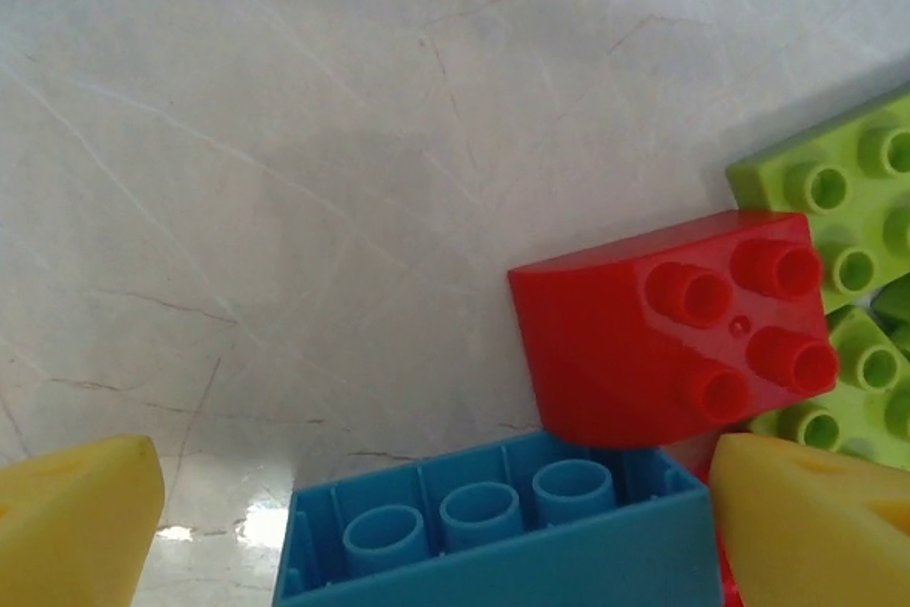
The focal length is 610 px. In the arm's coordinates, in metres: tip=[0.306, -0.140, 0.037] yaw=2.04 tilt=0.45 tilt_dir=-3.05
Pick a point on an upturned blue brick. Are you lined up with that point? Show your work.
Upturned blue brick: pixel (485, 530)
Where the gripper would land: (416, 426)
Error right in the image ≈ 0.006 m
Error up in the image ≈ -0.008 m
Image right, in the arm's axes = (cos(yaw), sin(yaw)) = (cos(2.04), sin(2.04)) = (-0.452, 0.892)
Image up, in the arm's axes = (-sin(yaw), cos(yaw)) = (-0.892, -0.452)
Move = error right · image right + error up · image up = 0.006 · (-0.452, 0.892) + (-0.008) · (-0.892, -0.452) = (0.004, 0.009) m
Target = tip + move = (0.306, -0.140) + (0.004, 0.009) = (0.310, -0.131) m
Length of the move = √(0.004² + 0.009²) = 0.010 m
Lined up (within 0.02 m)? 0.010 < 0.02, so yes
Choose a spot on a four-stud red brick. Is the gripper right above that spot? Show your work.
Four-stud red brick: pixel (625, 344)
Where the gripper would land: (416, 426)
Error right in the image ≈ 0.031 m
Error up in the image ≈ 0.018 m
Image right, in the arm's axes = (cos(yaw), sin(yaw)) = (cos(2.04), sin(2.04)) = (-0.452, 0.892)
Image up, in the arm's axes = (-sin(yaw), cos(yaw)) = (-0.892, -0.452)
Move = error right · image right + error up · image up = 0.031 · (-0.452, 0.892) + 0.018 · (-0.892, -0.452) = (-0.030, 0.020) m
Target = tip + move = (0.306, -0.140) + (-0.030, 0.020) = (0.276, -0.120) m
Length of the move = √((-0.030)² + 0.020²) = 0.036 m
Lined up (within 0.02 m)? 0.036 ≥ 0.02, so no
